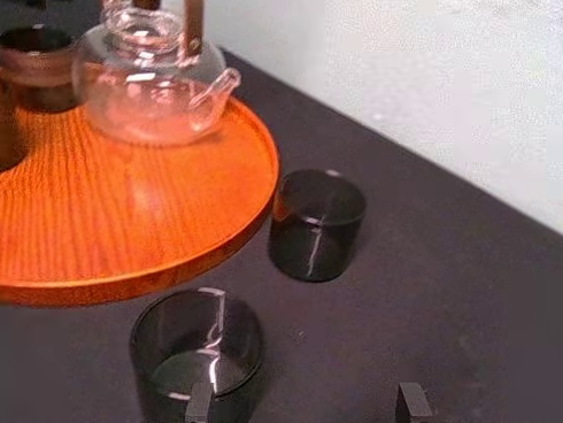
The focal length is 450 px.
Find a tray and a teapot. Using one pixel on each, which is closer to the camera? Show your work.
Tray: at (98, 220), depth ≈ 34.2 cm
Teapot: at (154, 84), depth ≈ 38.2 cm
Compare the depths: 34.2 < 38.2
Closer: tray
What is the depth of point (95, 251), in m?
0.32
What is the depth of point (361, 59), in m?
0.51
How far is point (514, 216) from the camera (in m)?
0.44
